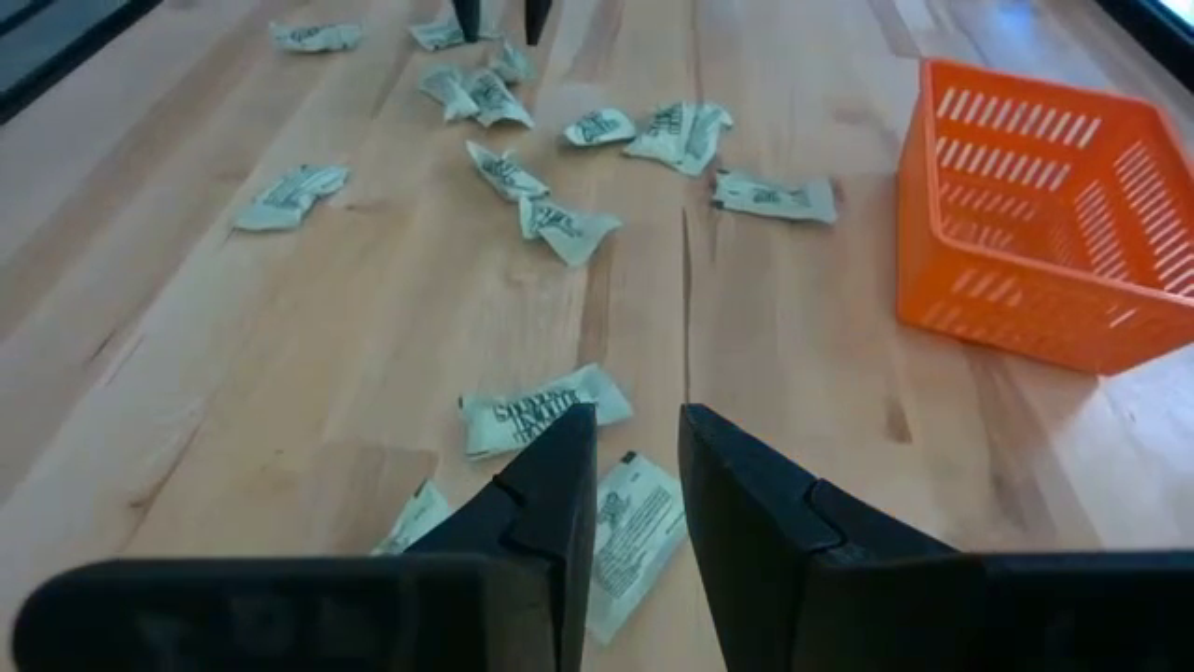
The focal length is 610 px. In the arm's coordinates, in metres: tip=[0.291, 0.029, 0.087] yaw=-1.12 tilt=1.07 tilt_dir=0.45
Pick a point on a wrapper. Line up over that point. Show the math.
Wrapper: at (635, 532)
Going straight down, the gripper lands at: (625, 608)
Error right in the image ≈ 0.003 m
Error up in the image ≈ 0.023 m
Image right, in the arm's axes = (cos(yaw), sin(yaw)) = (cos(-1.12), sin(-1.12)) = (0.436, -0.900)
Image up, in the arm's axes = (-sin(yaw), cos(yaw)) = (0.900, 0.436)
Move = error right × image right + error up × image up = 0.003 × (0.436, -0.900) + 0.023 × (0.900, 0.436) = (0.022, 0.007) m
New position = tip + move = (0.291, 0.029) + (0.022, 0.007) = (0.313, 0.036) m
Length of the move = √(0.022² + 0.007²) = 0.023 m
Lined up before moving (within 0.02 m)? 0.023 ≥ 0.02, so no
